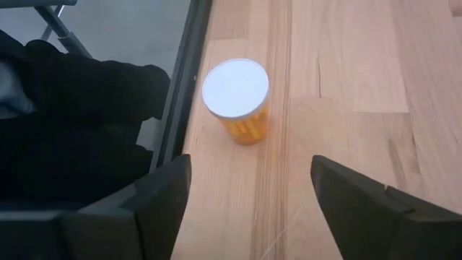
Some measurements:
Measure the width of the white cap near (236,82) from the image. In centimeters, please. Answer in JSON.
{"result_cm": 4.6}
